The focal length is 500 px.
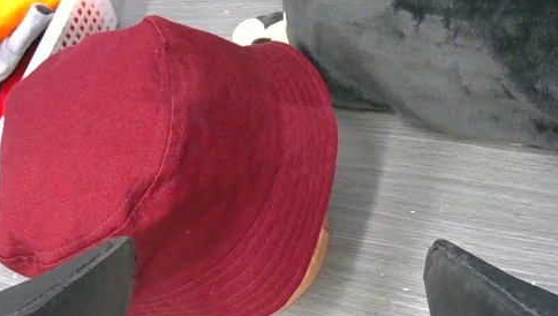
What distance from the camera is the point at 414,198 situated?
415 mm

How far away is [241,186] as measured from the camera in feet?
0.903

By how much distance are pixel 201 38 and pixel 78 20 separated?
0.313m

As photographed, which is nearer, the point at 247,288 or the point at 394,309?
the point at 247,288

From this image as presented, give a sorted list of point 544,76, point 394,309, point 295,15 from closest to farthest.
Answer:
point 544,76, point 394,309, point 295,15

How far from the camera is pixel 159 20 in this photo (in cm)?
28.2

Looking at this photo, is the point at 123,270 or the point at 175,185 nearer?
the point at 123,270

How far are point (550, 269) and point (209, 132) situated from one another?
0.274 m

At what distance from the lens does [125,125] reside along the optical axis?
243 mm

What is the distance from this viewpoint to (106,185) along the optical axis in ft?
0.775

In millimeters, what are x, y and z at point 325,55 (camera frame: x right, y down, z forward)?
(39, -85, 422)

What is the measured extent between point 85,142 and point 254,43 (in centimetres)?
29.7

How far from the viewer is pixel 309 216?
1.034ft

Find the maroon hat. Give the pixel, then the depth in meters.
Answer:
[160, 148], 0.238 meters

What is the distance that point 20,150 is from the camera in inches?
10.20

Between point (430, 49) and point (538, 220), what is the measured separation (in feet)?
0.533

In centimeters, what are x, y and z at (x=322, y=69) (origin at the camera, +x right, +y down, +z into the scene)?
(3.8, -7.7, 44.4)

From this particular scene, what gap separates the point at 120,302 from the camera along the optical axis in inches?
5.38
